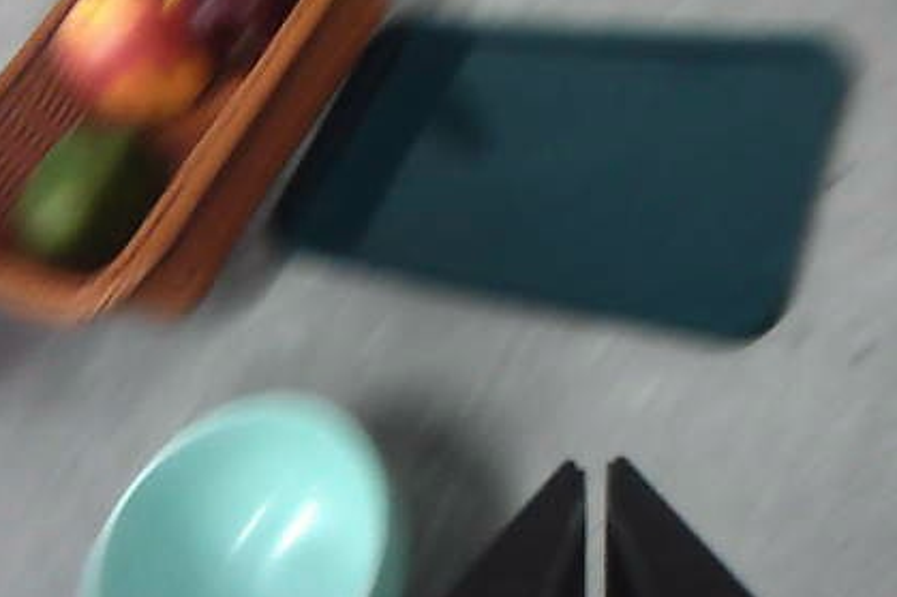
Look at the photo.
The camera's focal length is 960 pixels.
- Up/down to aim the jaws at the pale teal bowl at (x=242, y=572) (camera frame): down
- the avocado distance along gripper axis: 365 mm
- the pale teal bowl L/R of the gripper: left
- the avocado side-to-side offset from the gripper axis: left by 250 mm
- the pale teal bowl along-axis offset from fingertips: 215 mm
